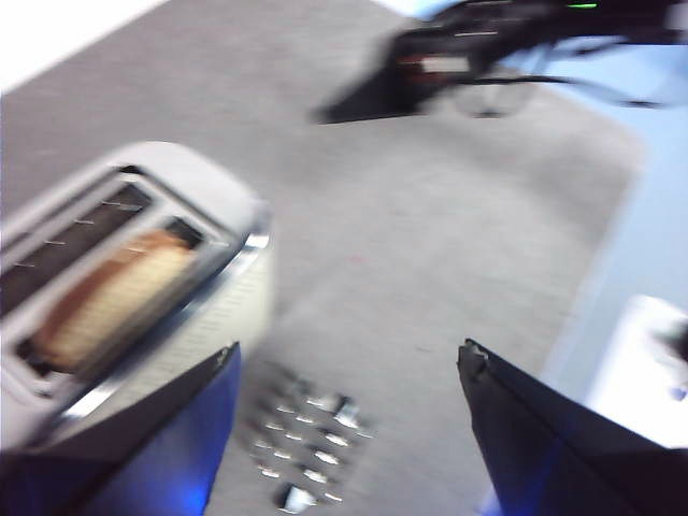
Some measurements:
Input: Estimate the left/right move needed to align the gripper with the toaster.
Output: 16.1 centimetres left
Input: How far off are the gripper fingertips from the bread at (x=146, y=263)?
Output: around 23.1 centimetres
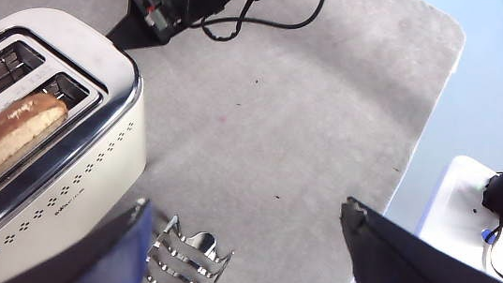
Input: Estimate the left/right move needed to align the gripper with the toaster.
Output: 16.2 centimetres left
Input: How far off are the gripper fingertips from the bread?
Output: around 24.6 centimetres
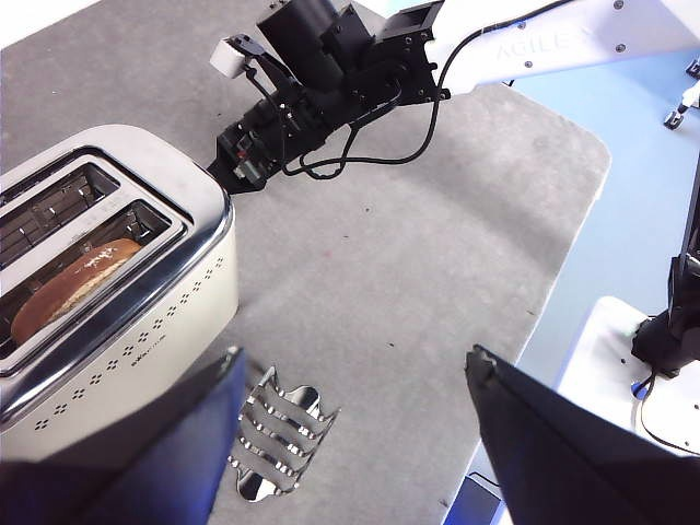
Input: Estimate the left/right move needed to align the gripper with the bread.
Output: 19.7 centimetres left
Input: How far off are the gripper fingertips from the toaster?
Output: around 33.3 centimetres
